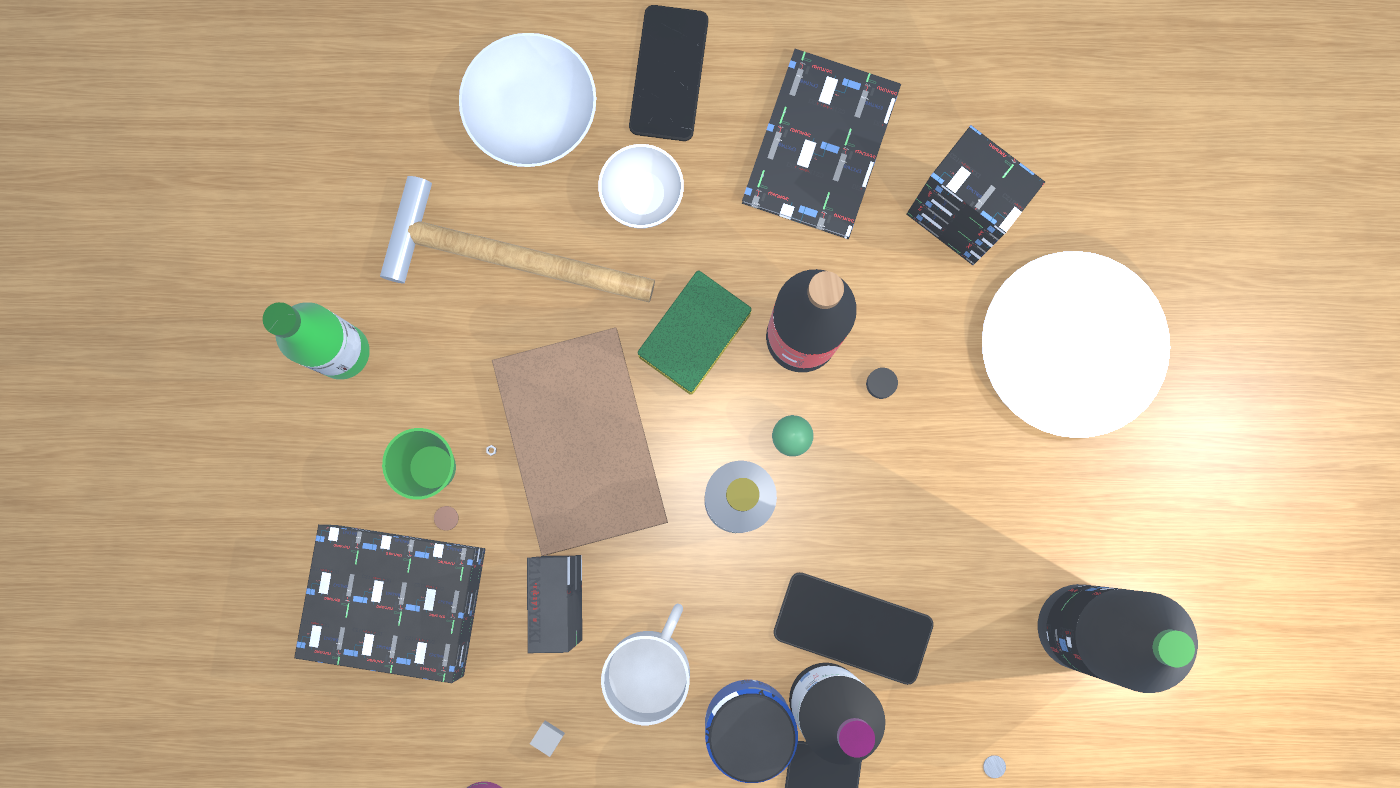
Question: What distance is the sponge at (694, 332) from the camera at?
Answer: Approx. 152 centimetres.

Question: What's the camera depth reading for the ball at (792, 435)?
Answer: Approx. 150 centimetres.

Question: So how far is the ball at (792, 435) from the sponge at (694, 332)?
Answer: Approx. 15 centimetres.

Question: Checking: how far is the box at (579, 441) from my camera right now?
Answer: Approx. 152 centimetres.

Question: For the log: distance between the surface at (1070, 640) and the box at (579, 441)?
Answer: Approx. 52 centimetres.

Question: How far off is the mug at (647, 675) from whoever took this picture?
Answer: Approx. 152 centimetres.

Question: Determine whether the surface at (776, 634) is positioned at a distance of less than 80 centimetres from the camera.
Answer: No.

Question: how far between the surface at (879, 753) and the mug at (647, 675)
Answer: Approx. 25 centimetres.

